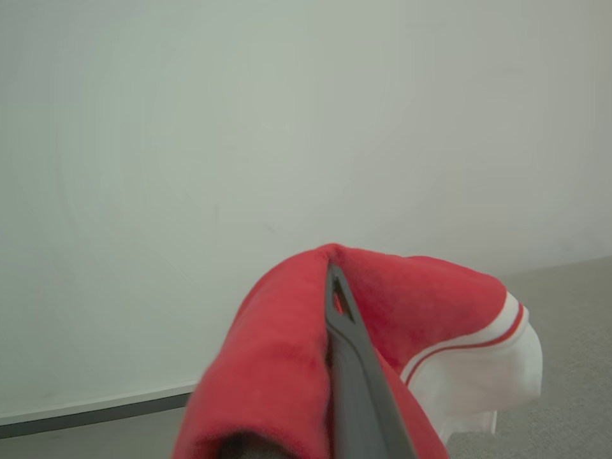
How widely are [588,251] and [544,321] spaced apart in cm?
71.5

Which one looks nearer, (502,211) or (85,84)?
(85,84)

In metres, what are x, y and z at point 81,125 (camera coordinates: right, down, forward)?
(-0.413, -0.192, 0.602)

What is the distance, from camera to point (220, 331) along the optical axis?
29.20 inches

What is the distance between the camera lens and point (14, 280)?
2.099 ft

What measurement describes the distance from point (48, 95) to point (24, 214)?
0.23 m

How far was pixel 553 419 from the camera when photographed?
24.6 centimetres

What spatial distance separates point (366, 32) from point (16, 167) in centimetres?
71.8

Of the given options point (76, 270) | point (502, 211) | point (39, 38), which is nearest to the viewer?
point (39, 38)

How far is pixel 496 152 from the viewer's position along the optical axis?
73.4 cm

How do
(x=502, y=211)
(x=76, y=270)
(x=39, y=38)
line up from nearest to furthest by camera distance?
(x=39, y=38) < (x=76, y=270) < (x=502, y=211)

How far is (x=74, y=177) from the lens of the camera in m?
0.62

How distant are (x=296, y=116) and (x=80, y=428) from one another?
895mm

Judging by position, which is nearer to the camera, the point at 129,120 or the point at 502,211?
the point at 129,120

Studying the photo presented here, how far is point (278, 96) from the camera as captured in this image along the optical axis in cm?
64.4

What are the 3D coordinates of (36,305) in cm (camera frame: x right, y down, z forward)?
(-56.7, 15.9, 65.8)

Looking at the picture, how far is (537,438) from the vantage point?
23.3cm

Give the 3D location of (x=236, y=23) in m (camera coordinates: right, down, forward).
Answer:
(-0.128, -0.379, 0.605)

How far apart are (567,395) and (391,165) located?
54.1 cm

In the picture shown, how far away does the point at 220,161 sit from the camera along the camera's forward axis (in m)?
0.66

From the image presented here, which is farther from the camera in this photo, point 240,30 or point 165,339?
point 165,339

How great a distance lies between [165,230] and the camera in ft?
2.19
